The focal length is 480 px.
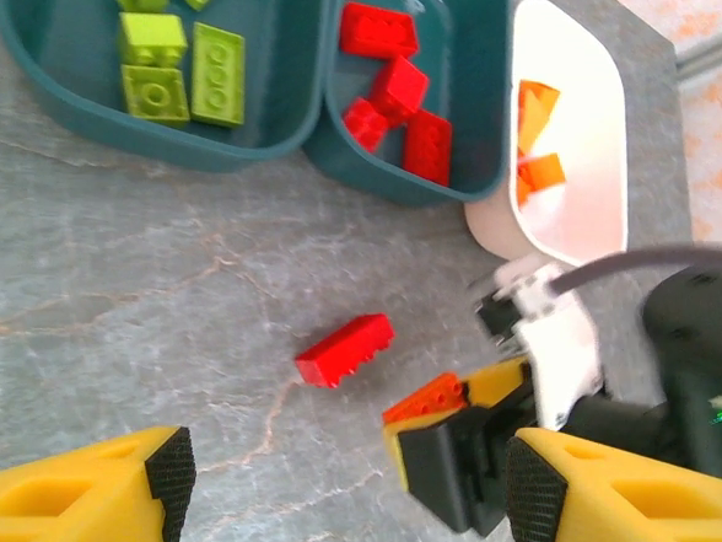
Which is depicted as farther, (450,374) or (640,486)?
(450,374)

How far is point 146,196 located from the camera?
0.29 m

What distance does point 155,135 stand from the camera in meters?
0.24

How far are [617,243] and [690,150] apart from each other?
1.437 ft

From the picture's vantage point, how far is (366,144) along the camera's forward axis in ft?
1.19

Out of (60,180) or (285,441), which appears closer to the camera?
(60,180)

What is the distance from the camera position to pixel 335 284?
0.35 metres

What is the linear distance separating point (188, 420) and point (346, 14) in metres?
0.32

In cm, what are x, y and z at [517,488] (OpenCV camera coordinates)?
(2.9, 4.0, 8.9)

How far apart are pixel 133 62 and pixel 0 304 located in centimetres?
15.4

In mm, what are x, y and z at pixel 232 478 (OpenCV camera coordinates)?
(-79, 128, 293)

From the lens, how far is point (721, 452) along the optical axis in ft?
0.51

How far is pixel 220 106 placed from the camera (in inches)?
12.09

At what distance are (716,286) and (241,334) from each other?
247 millimetres

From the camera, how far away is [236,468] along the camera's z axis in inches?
11.61

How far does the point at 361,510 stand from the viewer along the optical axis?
1.110ft

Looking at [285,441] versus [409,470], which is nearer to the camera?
[409,470]

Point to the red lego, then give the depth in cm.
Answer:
(345, 350), 31.5 cm
